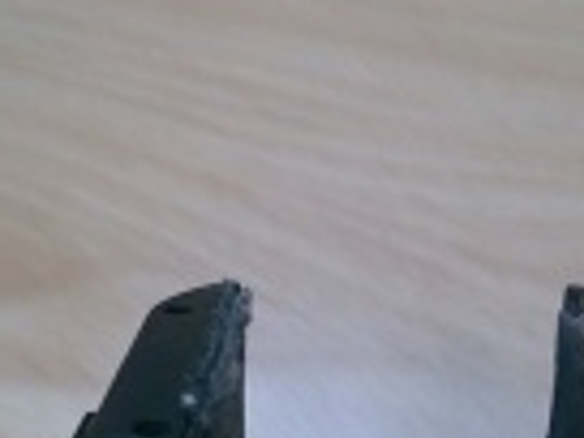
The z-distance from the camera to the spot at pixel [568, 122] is 0.173 m.
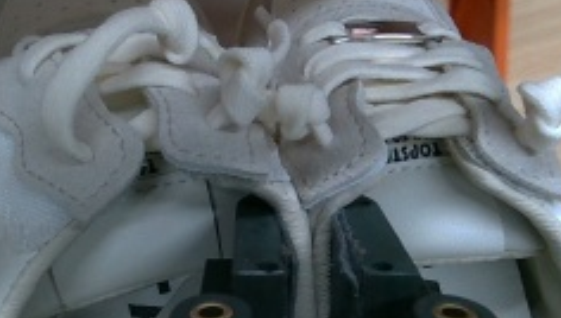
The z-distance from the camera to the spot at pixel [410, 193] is 0.100 m.
